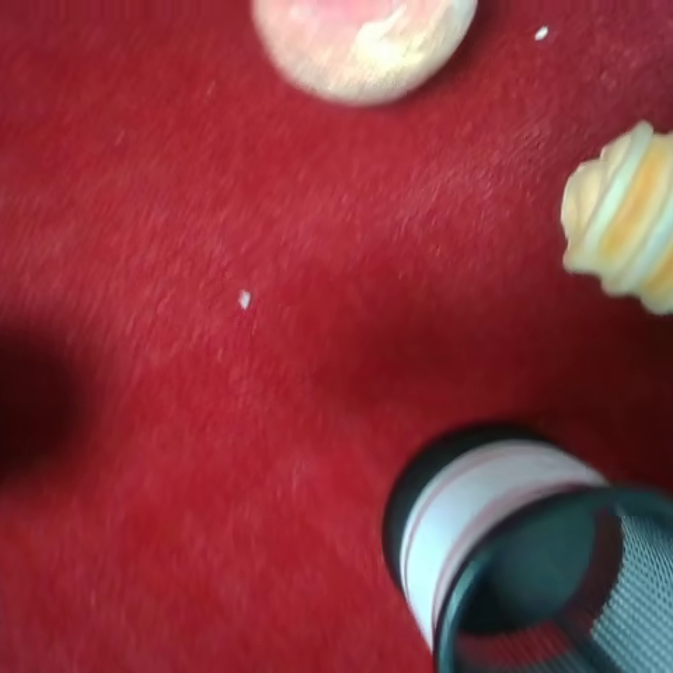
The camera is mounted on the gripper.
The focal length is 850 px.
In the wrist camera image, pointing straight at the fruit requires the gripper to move up.
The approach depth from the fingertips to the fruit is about 15.9 cm.
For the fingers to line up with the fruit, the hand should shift 1.0 cm right.
